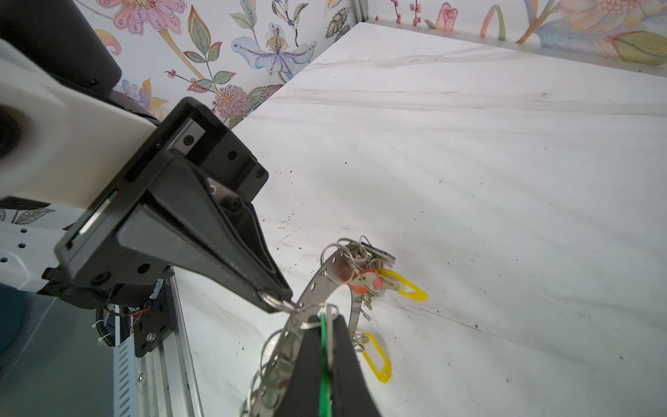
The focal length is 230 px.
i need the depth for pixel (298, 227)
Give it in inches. 15.1 inches
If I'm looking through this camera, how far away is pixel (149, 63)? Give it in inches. 20.1 inches
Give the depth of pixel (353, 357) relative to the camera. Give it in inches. 2.8 inches
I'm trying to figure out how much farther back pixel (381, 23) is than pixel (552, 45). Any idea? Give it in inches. 10.2 inches
